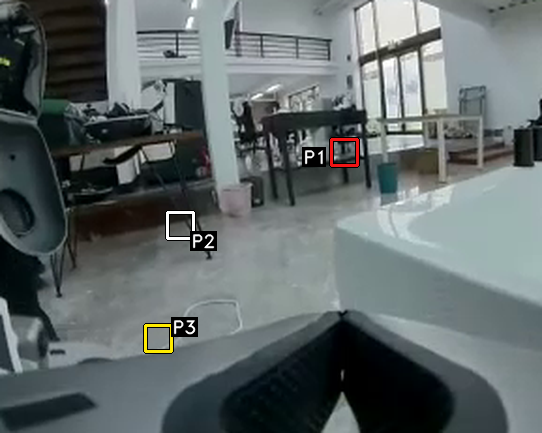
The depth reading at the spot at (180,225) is 2.5 metres.
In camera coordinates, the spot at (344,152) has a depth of 3.0 metres.
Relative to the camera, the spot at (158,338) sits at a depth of 1.1 metres.
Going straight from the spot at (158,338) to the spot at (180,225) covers 1.5 metres.
